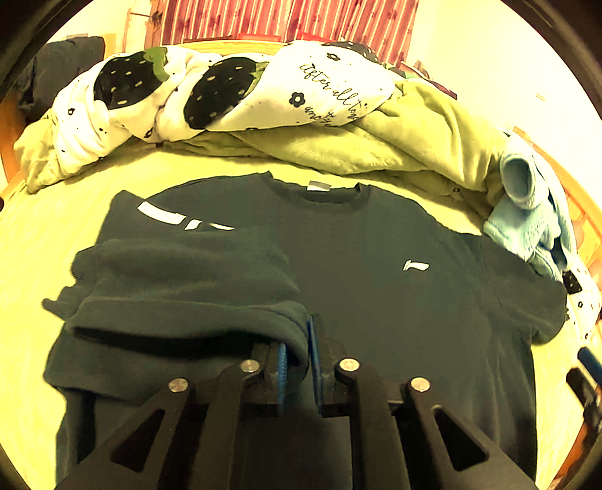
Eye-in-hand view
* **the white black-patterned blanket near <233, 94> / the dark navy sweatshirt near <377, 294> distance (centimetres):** 35.5
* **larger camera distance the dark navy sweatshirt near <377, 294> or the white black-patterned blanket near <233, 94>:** white black-patterned blanket
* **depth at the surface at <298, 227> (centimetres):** 27.2
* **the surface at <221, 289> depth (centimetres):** 15.0
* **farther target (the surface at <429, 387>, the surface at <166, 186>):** surface at <166, 186>
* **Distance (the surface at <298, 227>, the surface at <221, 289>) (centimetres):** 14.5
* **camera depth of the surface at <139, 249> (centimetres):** 16.7
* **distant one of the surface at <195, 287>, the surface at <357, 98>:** surface at <357, 98>
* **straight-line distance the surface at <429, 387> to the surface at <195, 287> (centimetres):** 14.6
